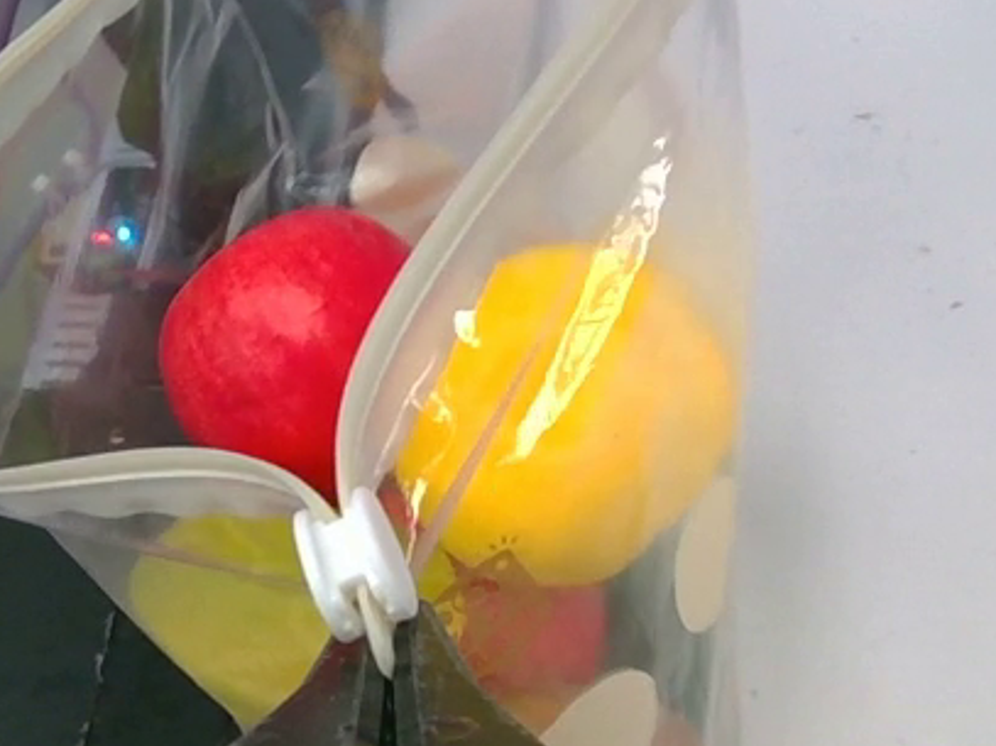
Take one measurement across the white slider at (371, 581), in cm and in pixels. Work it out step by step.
Real span ≈ 1.2 cm
Opposite edges: (317, 604), (410, 565)
Span in the image = √((410 − 317)² + (604 − 565)²) = 101 px
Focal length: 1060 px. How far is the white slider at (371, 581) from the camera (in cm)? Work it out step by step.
Depth = focal length × real span ÷ span in the image = 1060 × 1.2 ÷ 101 = 12.6 cm
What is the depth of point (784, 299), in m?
0.473
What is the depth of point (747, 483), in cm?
42.0
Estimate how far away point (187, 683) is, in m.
0.377
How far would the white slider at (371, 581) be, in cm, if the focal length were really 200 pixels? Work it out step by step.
Depth = focal length × real span ÷ span in the image = 200 × 1.2 ÷ 101 = 2.4 cm
